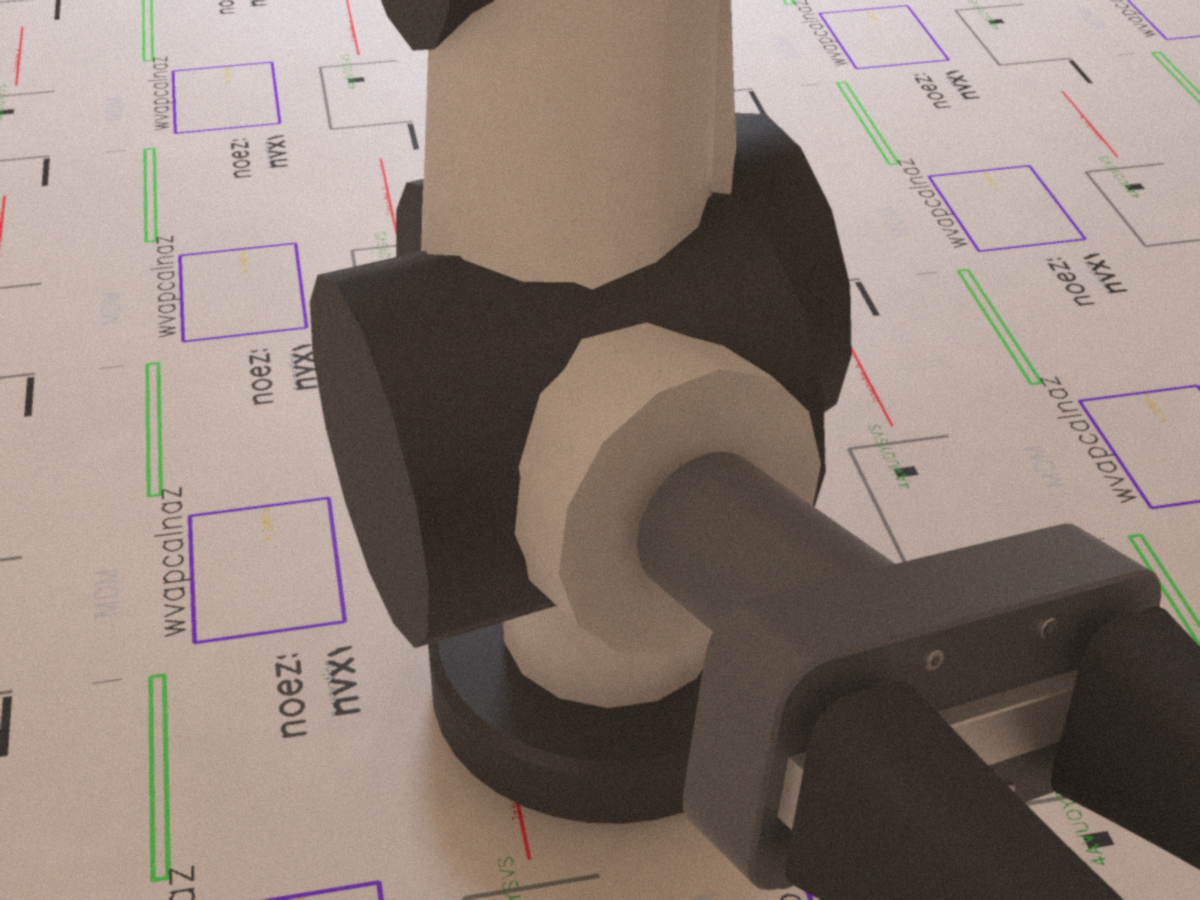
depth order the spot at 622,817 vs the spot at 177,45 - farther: spot at 177,45
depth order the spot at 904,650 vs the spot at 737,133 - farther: spot at 737,133
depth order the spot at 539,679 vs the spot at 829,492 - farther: spot at 829,492
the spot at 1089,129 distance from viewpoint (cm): 104.8
